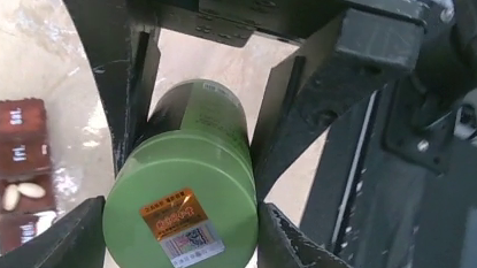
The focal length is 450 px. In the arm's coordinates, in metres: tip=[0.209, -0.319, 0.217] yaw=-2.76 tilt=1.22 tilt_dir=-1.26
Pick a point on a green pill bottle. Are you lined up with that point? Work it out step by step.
Green pill bottle: at (179, 222)
Going straight down, the gripper lands at: (181, 213)
Offset right in the image ≈ -0.002 m
Offset up in the image ≈ -0.005 m
Image right, in the arm's axes = (cos(yaw), sin(yaw)) = (cos(-2.76), sin(-2.76)) = (-0.928, -0.372)
Image up, in the arm's axes = (-sin(yaw), cos(yaw)) = (0.372, -0.928)
Move = offset right * image right + offset up * image up = -0.002 * (-0.928, -0.372) + (-0.005) * (0.372, -0.928) = (0.000, 0.005) m
New position = tip + move = (0.209, -0.319) + (0.000, 0.005) = (0.209, -0.314) m
Distance to move = sqrt(0.000^2 + 0.005^2) = 0.005 m
Lined up (within 0.02 m)? 0.005 < 0.02, so yes
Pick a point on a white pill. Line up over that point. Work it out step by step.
White pill: at (31, 190)
Going straight down, the gripper lands at: (181, 213)
Offset right in the image ≈ -0.080 m
Offset up in the image ≈ 0.053 m
Image right, in the arm's axes = (cos(yaw), sin(yaw)) = (cos(-2.76), sin(-2.76)) = (-0.928, -0.372)
Image up, in the arm's axes = (-sin(yaw), cos(yaw)) = (0.372, -0.928)
Move = offset right * image right + offset up * image up = -0.080 * (-0.928, -0.372) + 0.053 * (0.372, -0.928) = (0.094, -0.019) m
New position = tip + move = (0.209, -0.319) + (0.094, -0.019) = (0.303, -0.338) m
Distance to move = sqrt(0.094^2 + (-0.019)^2) = 0.096 m
Lined up already (within 0.02 m)? 0.096 >= 0.02, so no
